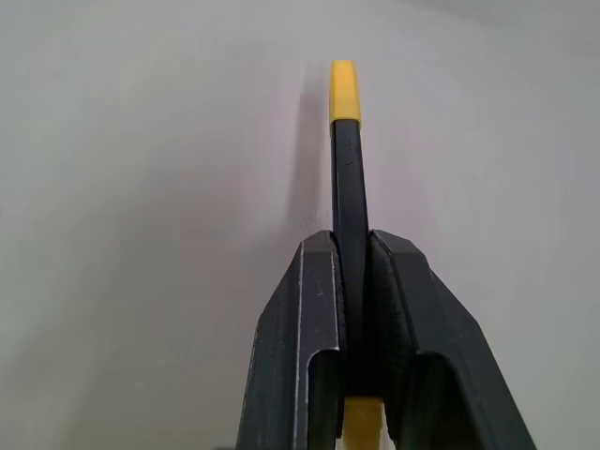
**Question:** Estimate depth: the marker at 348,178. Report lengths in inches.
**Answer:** About 3.9 inches

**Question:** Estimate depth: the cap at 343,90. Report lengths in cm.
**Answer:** About 12.6 centimetres

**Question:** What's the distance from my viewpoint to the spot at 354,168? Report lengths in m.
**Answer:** About 0.101 metres

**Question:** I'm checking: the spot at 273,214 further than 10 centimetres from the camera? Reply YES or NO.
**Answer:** YES

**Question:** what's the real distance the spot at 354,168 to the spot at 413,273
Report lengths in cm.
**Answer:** About 4.2 centimetres

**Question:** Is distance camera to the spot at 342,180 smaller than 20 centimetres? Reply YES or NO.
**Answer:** YES

